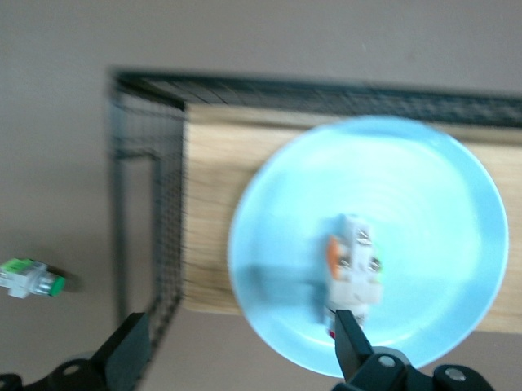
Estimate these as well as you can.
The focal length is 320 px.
Between saying the plate seen at column 416, row 188 is on the photo's right and saying it is on the photo's left, which is accurate, the first or the second?
the first
To bring the red button seen at column 351, row 273 within the gripper's grasp, should the gripper travel toward the camera image's left side?
no
If you stood beside the camera facing the same way as the lens, which side is the red button seen at column 351, row 273 on, left or right?
right
If arms enter from the left and right edges of the photo and the nearer arm always does the grasp, should the right arm take the plate seen at column 416, row 188?
yes
